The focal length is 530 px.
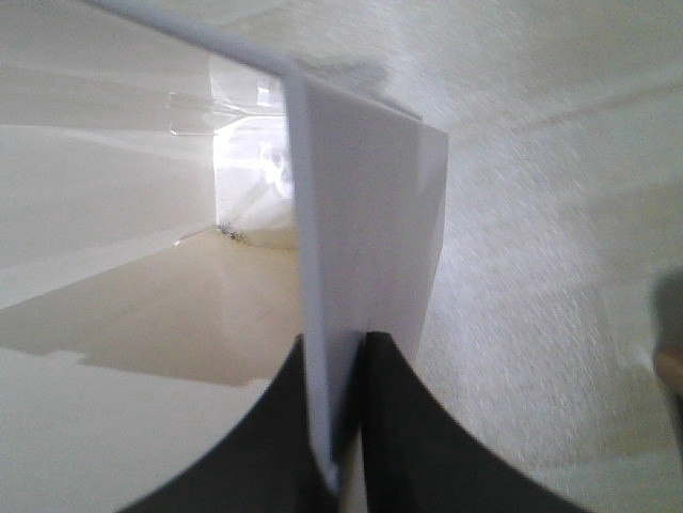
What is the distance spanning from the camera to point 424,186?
0.219 meters

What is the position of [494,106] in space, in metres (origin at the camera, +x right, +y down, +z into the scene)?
(0.188, -0.164, 0.660)

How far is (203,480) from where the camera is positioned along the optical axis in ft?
0.205

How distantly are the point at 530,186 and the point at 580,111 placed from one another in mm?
107

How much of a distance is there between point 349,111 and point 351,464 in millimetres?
74

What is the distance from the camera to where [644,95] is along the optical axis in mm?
687

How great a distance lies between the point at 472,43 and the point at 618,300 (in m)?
0.418

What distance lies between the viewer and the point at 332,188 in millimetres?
87

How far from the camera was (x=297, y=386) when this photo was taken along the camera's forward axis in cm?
9.0

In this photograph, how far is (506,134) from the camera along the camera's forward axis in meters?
0.651

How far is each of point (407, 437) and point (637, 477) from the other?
1466mm

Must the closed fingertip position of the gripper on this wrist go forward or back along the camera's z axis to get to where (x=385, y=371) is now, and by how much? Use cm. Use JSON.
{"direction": "back", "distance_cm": 2.5}

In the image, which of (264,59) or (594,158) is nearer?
(264,59)

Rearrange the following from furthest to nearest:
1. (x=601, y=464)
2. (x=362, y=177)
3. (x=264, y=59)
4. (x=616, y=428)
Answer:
(x=601, y=464), (x=616, y=428), (x=362, y=177), (x=264, y=59)

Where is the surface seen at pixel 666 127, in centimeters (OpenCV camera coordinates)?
(71.9, -24.7, 118.9)

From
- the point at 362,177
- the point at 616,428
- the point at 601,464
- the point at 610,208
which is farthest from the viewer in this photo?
the point at 601,464

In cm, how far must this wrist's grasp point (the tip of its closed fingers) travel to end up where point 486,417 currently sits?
94.1

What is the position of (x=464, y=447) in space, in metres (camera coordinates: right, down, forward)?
(0.017, 0.029, 0.073)

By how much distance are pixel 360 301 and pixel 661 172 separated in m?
0.756

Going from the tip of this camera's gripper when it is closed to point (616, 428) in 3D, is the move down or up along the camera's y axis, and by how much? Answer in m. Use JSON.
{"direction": "down", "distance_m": 0.310}

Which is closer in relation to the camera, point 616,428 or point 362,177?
point 362,177

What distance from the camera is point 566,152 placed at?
2.103ft

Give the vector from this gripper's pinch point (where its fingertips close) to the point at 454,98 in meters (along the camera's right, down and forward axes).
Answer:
(0.135, -0.199, 0.524)

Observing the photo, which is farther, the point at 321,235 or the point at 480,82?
the point at 480,82

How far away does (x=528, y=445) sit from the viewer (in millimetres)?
1273

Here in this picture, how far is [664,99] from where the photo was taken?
1143 mm

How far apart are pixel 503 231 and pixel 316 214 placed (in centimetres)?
60.0
